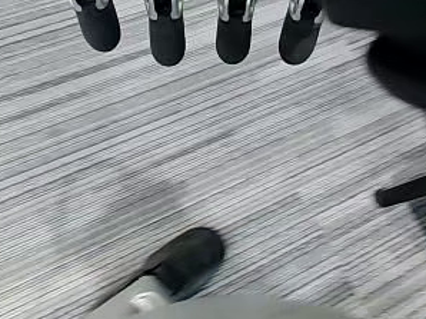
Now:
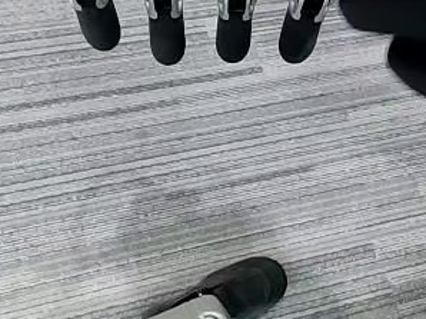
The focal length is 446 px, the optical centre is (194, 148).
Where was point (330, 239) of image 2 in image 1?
[260, 196]
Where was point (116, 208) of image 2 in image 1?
[43, 210]
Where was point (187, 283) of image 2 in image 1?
[131, 269]
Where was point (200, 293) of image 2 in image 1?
[141, 276]
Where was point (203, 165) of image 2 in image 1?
[125, 149]
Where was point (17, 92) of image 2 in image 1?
out of view
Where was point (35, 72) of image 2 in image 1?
out of view
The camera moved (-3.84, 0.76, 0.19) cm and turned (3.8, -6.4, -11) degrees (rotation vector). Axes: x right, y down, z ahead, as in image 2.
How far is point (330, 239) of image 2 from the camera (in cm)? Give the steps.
Match in image 1: (260, 196)
Lens distortion: small
With the camera's turn undone = (260, 196) rotated by (-3.8, 6.4, 11) degrees = (299, 244)
Shift in x = 299 − 330 = -31 px
Pixels from centre = 299 − 194 = 105 px
Depth = (focal length × move right − pixels from centre × move ahead) ÷ shift = (446 × (-3.84) − 105 × 0.19) ÷ (-31) = (-1712.64 − 19.95) ÷ (-31) = -1732.59 ÷ (-31) = 55.9 cm
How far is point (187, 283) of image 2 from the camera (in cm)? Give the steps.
Match in image 1: (131, 269)
Lens distortion: small
With the camera's turn undone = (131, 269) rotated by (-3.8, 6.4, 11) degrees = (155, 290)
Shift in x = 155 − 187 = -32 px
Pixels from centre = 155 − 194 = -39 px
Depth = (focal length × move right − pixels from centre × move ahead) ÷ shift = (446 × (-3.84) − (-39) × 0.19) ÷ (-32) = (-1712.64 − (-7.41)) ÷ (-32) = -1705.23 ÷ (-32) = 53.3 cm
